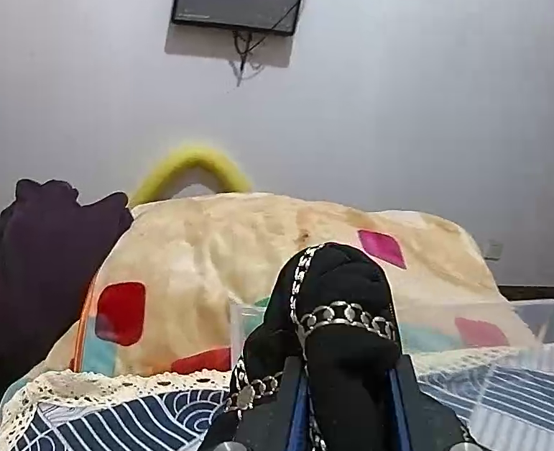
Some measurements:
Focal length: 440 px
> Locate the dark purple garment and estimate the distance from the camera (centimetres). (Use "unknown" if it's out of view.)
<36, 262>, 59.8 cm
